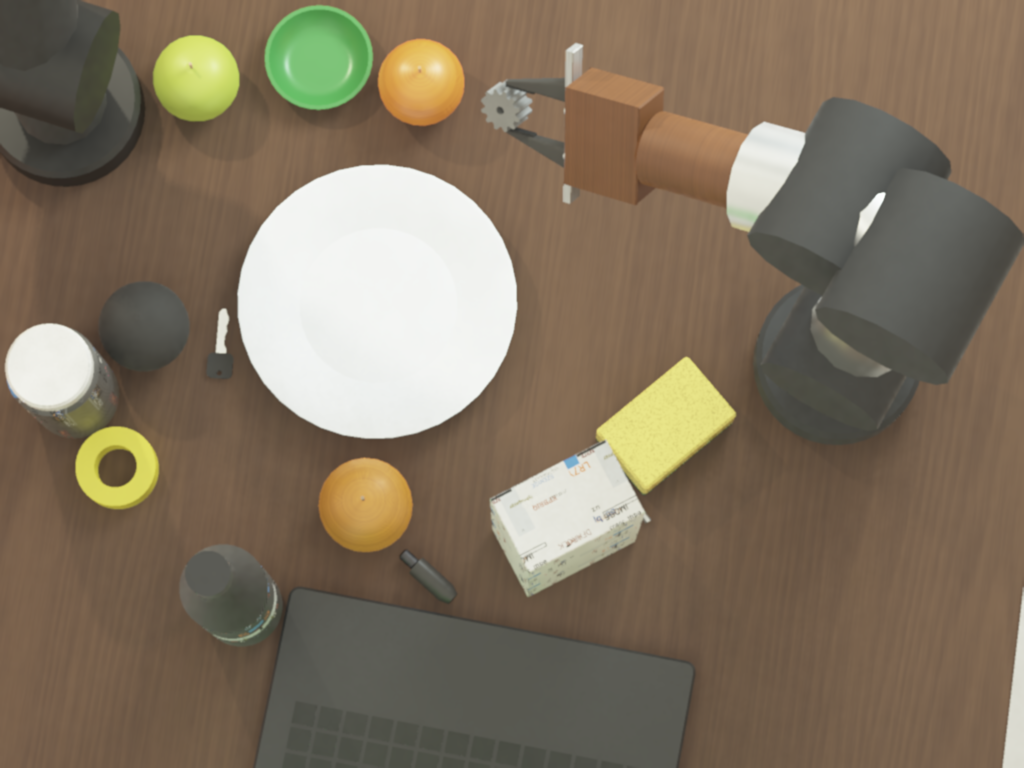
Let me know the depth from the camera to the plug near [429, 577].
around 2.04 m
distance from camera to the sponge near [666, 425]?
around 2.04 m
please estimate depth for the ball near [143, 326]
around 2.02 m
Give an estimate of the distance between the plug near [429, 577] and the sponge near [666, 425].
around 0.21 m
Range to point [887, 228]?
around 1.71 m
